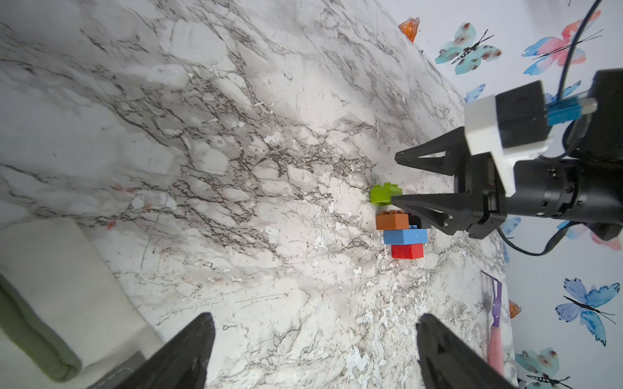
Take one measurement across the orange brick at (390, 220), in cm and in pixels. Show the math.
True size ≈ 4.3 cm
Edges: (375, 221), (408, 219)
Size in the image = √((408 − 375)² + (221 − 219)²) = 33 px
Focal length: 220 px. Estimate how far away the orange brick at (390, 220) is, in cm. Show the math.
Depth = focal length × true size / size in the image = 220 × 4.3 / 33 = 28.7 cm
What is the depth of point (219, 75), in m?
0.203
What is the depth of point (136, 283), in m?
0.150
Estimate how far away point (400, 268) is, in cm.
32.8
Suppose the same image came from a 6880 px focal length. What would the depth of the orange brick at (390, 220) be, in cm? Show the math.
Depth = focal length × true size / size in the image = 6880 × 4.3 / 33 = 896.5 cm
